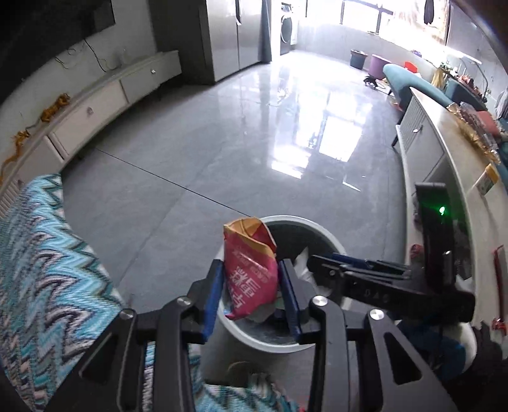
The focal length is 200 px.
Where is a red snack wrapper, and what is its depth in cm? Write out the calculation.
Position in the image: (249, 245)
Opposite edges: (225, 269), (277, 267)
Size in pixels = sqrt((277 - 225)^2 + (269 - 267)^2) = 52 px
Actual size ≈ 3.0 cm
Distance = focal length * actual size / size in pixels = 200 * 3.0 / 52 = 11.5 cm
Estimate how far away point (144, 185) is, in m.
0.762
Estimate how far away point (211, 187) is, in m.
0.747
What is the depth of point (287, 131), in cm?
95.0
